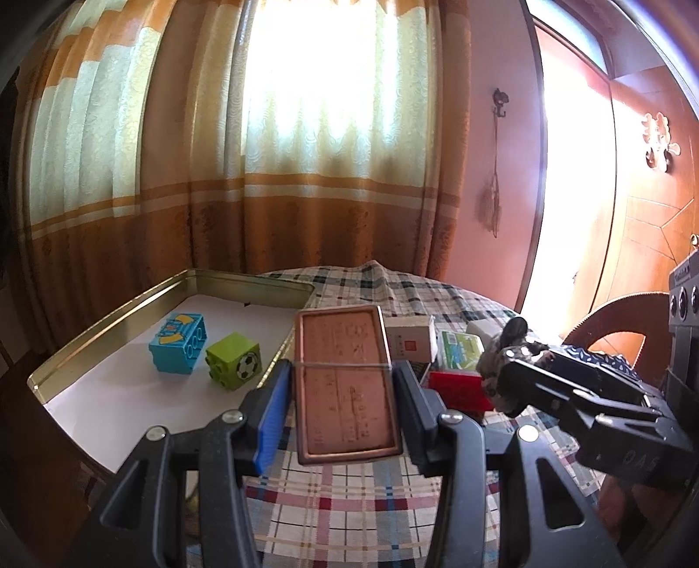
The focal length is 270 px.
Q1. I want to know how far pixel (259,453) is from the camera.
A1. 3 inches

Q2. whether the copper-coloured tin at (345,385) is farther from the viewer than pixel (239,344)
(Y/N)
A2. N

Q3. Give me the depth of pixel (325,400).
A3. 4 inches

Q4. Is pixel (516,387) less than 9.7 inches out from the lens? (Y/N)
A4. Y

